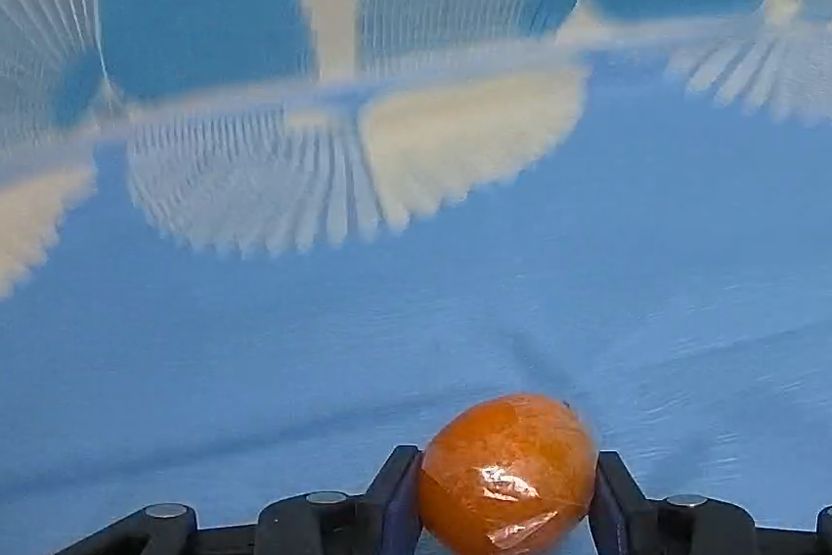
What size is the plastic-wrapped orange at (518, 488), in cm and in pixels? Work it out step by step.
True span ≈ 3.0 cm
Edges: (451, 421), (564, 533)
Span in pixels = sqrt((564 - 451)^2 + (533 - 421)^2) = 159 px
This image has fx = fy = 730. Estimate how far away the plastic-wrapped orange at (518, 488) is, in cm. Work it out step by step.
Depth = focal length * true span / span in pixels = 730 * 3.0 / 159 = 13.8 cm
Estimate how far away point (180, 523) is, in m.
0.086
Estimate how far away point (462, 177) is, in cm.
33.1
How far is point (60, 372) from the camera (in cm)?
26.5
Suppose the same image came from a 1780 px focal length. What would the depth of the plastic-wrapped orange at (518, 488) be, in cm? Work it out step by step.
Depth = focal length * true span / span in pixels = 1780 * 3.0 / 159 = 33.6 cm
